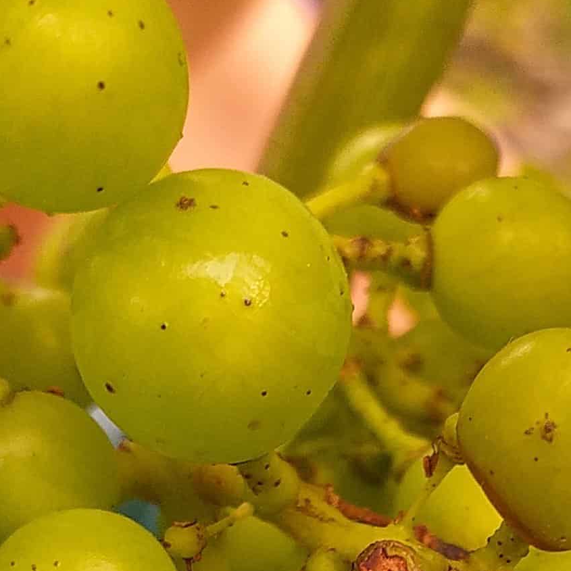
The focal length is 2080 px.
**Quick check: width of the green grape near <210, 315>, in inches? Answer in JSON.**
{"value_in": 0.6}

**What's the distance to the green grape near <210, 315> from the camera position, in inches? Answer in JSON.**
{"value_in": 4.4}

